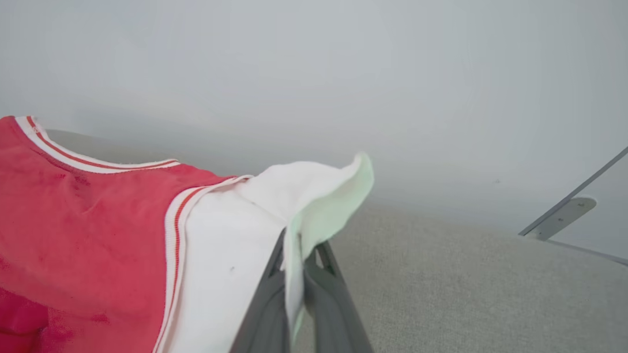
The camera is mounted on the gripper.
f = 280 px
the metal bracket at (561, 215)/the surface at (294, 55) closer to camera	the surface at (294, 55)
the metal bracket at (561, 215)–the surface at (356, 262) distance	37.7 cm
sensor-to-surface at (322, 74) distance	38.9 cm
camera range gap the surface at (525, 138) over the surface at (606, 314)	9.6 cm
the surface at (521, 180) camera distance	46.2 cm
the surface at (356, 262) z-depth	31.7 cm
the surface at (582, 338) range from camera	28.7 cm
